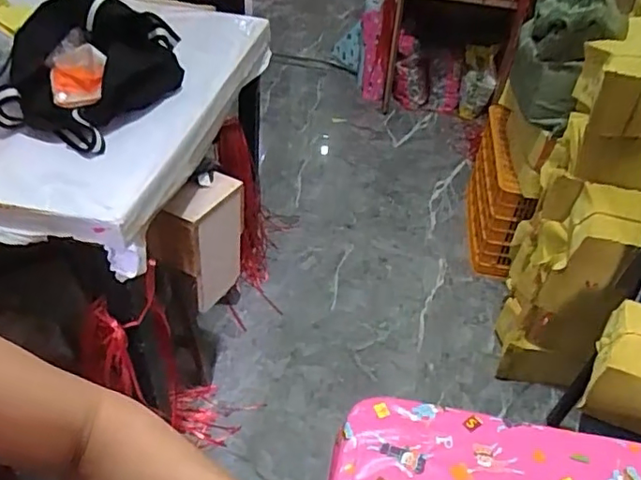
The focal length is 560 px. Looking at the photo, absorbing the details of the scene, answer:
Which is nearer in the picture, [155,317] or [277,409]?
[155,317]

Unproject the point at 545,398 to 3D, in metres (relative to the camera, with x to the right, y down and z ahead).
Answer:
(0.668, 0.471, 1.612)

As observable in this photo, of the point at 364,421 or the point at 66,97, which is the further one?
the point at 66,97

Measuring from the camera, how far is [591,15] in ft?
4.485

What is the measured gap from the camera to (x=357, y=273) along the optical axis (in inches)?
79.15

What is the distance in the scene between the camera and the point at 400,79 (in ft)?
9.286

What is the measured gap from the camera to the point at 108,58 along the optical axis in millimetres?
1153

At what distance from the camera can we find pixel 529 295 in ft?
5.232

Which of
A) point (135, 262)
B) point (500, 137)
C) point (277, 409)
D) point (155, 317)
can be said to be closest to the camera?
point (135, 262)

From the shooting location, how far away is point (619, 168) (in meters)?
1.363

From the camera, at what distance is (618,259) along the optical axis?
130.4 centimetres

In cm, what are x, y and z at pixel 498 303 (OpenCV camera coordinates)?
(60.1, 21.5, 185.6)

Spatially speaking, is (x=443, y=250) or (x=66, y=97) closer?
(x=66, y=97)

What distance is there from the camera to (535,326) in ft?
5.011

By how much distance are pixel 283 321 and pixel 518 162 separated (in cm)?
92.4

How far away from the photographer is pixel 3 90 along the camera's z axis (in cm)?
107.1

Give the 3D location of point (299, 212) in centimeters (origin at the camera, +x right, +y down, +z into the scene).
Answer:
(-8.1, -10.9, 224.9)

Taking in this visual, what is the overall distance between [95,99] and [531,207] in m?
1.285

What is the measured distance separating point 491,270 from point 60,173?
1.457m

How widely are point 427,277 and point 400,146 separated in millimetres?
893

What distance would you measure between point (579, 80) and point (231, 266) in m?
1.078

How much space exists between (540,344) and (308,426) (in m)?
0.688

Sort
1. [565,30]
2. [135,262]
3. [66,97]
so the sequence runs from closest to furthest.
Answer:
[135,262] → [66,97] → [565,30]
